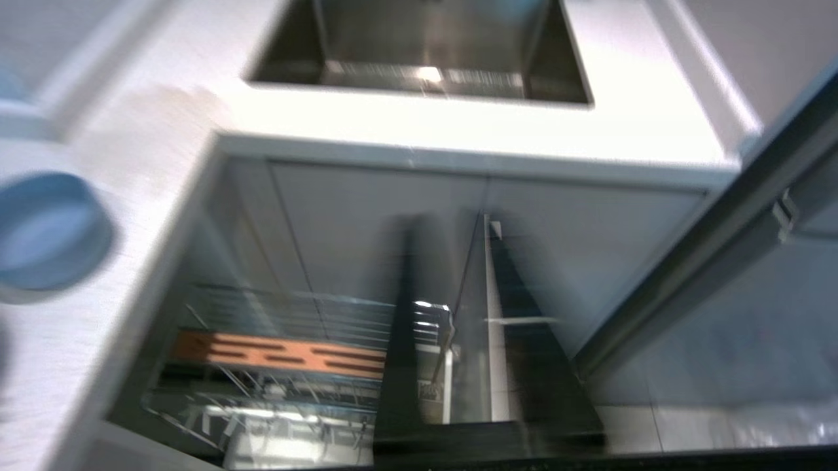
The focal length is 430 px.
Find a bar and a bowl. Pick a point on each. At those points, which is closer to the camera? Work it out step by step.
Bar: at (281, 350), depth ≈ 65.2 cm
Bowl: at (45, 233), depth ≈ 39.7 cm
Depths: 39.7 < 65.2
Closer: bowl
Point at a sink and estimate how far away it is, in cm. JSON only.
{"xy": [425, 52], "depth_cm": 100.0}
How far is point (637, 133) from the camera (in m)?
0.576
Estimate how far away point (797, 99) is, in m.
0.456
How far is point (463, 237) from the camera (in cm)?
71.8
